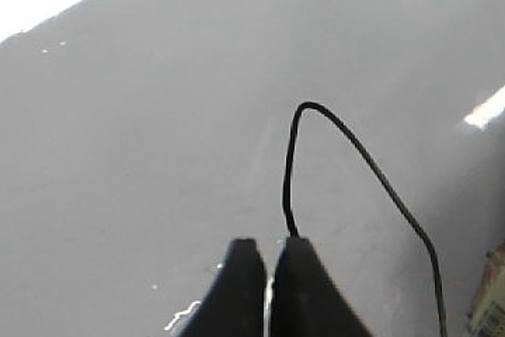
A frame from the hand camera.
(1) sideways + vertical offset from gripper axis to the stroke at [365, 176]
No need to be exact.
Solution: Move the gripper 4 centimetres right and 6 centimetres down.
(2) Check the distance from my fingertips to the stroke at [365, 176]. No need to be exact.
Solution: Around 16 centimetres to the stroke at [365, 176].
